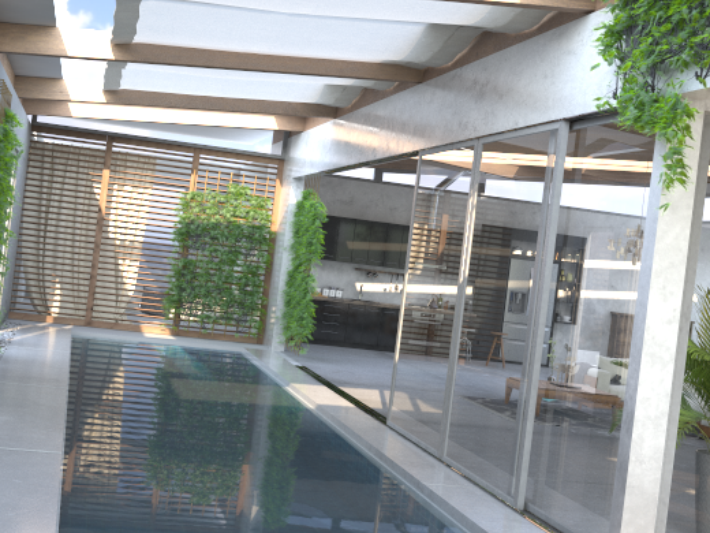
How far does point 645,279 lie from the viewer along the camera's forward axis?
273 inches

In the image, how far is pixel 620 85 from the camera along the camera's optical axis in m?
7.53

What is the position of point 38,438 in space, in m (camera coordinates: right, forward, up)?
(-2.32, 8.91, -1.26)

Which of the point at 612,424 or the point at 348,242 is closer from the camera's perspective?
the point at 612,424

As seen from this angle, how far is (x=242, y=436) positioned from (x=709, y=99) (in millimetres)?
5351

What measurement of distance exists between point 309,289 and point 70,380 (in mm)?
5480

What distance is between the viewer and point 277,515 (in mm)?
7635

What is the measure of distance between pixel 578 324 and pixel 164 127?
1269cm

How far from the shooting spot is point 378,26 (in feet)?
34.0

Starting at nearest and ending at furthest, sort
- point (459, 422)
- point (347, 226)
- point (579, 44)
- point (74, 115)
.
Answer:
point (579, 44), point (459, 422), point (74, 115), point (347, 226)

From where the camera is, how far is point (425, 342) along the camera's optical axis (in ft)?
36.2

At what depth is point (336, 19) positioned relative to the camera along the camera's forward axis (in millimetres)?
10203

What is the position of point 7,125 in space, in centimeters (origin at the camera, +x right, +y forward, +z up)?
(-316, 1099, 129)

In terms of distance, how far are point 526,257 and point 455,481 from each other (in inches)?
72.3

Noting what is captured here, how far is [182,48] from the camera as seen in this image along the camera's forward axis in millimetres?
11672

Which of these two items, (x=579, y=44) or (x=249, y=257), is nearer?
(x=579, y=44)

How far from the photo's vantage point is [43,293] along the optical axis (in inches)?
759

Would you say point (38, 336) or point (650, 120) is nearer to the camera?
point (650, 120)

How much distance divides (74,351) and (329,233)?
6794 mm

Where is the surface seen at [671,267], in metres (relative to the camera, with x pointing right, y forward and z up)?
(1.80, 6.88, 0.00)

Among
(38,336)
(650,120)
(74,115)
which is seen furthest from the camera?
(74,115)

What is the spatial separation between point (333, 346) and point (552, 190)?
1328 centimetres

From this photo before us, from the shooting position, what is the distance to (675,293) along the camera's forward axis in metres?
6.89
